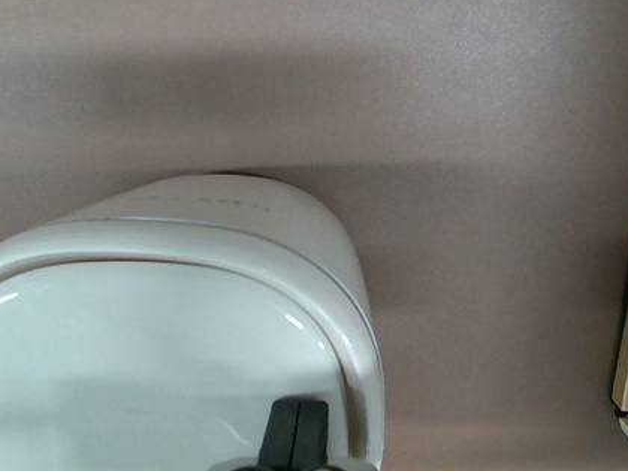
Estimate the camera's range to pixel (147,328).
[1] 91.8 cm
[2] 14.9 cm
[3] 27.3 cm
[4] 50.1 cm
2
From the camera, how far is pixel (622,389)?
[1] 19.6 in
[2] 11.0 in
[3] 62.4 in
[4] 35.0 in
2
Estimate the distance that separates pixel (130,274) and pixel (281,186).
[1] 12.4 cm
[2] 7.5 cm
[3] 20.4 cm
1
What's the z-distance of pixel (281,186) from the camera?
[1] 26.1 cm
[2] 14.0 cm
1
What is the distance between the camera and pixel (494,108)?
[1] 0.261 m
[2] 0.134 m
1
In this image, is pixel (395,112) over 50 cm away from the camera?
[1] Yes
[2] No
2
